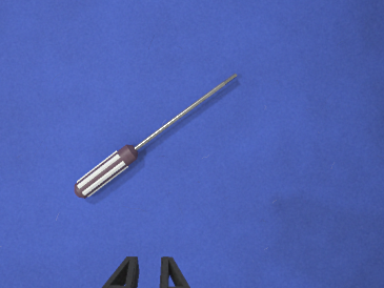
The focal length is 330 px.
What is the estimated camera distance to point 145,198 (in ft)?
0.701

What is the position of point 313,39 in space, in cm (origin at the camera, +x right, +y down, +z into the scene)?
(8.8, -7.5, 21.9)

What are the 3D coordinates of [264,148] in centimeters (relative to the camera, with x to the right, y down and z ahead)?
(5.0, 0.3, 22.3)

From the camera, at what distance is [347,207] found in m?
0.241

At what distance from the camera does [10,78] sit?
189mm

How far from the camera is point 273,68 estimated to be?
21.7 centimetres

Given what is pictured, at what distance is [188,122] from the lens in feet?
0.696

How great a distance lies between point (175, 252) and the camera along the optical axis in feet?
0.728

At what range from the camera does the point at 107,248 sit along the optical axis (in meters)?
0.214

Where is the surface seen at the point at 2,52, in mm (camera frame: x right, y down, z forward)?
(-123, -60, 186)

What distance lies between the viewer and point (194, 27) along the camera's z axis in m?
0.205

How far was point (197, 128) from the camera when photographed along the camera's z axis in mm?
213
